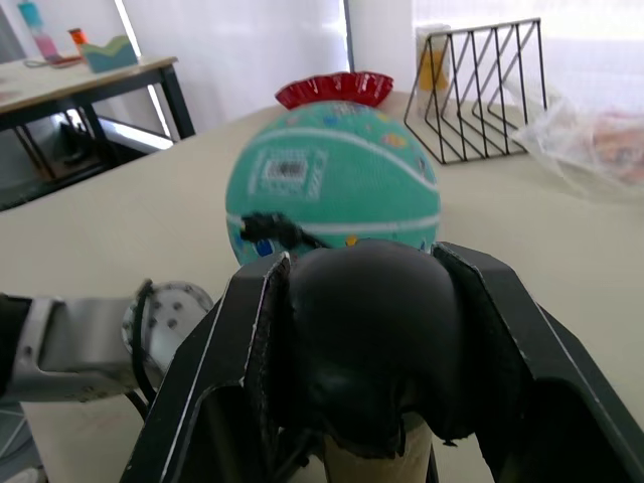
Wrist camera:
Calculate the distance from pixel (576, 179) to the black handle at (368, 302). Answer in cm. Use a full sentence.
In the real scene, pixel (576, 179) and the black handle at (368, 302) are separated by 49.2 centimetres, point to point.

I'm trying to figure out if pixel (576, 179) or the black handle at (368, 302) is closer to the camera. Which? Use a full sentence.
Of pixel (576, 179) and the black handle at (368, 302), the camera is closer to the black handle at (368, 302).

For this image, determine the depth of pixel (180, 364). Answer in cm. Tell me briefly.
The camera sees pixel (180, 364) at a depth of 6.0 centimetres.

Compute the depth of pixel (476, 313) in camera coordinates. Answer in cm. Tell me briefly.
Looking through the camera, pixel (476, 313) is about 6.8 centimetres away.

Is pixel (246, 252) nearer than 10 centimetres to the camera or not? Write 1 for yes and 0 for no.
0

